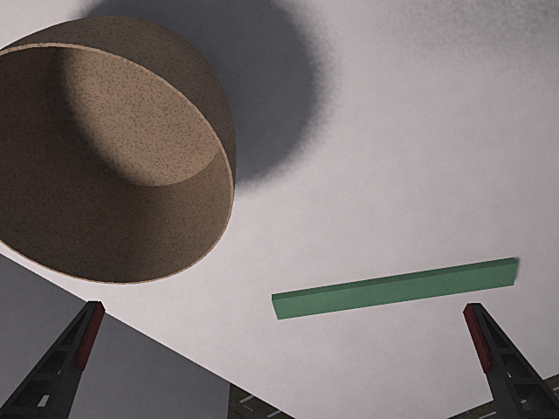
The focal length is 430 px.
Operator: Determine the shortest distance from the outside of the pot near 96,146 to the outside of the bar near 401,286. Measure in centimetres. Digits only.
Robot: 14.7
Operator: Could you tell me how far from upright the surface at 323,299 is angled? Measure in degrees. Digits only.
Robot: 90
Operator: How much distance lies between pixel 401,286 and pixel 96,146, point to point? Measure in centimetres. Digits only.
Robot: 28.9
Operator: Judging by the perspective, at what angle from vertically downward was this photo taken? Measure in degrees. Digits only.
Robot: 37
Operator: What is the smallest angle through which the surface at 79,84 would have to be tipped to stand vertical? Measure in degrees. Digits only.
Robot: 90
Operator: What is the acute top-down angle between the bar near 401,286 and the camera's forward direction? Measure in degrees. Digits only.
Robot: 80
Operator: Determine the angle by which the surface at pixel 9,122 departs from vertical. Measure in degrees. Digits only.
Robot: 8
